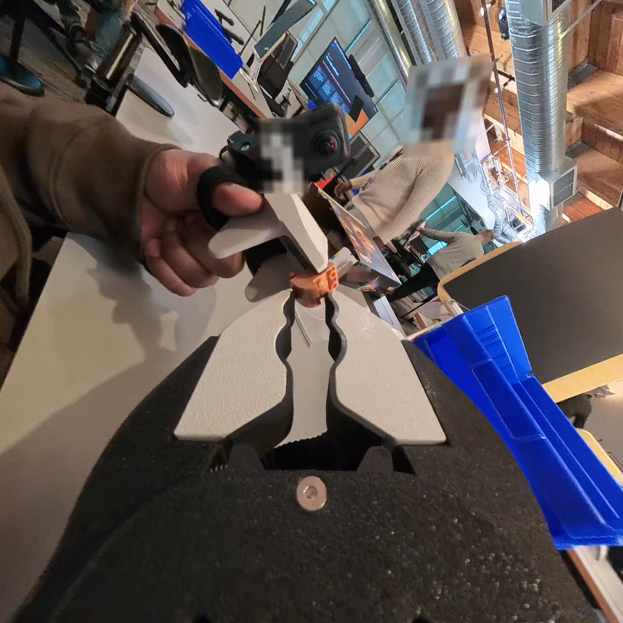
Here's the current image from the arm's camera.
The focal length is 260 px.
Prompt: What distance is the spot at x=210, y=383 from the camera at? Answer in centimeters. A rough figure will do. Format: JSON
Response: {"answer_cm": 8}

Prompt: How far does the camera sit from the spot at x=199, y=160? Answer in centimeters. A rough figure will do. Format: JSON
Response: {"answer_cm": 17}

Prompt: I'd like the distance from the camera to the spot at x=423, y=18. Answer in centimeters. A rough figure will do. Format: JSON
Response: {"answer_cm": 415}

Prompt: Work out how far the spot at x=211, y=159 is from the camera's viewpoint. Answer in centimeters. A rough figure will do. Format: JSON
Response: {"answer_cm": 17}

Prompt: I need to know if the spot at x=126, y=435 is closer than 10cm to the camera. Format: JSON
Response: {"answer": true}

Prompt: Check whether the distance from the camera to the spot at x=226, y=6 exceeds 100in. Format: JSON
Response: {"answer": true}

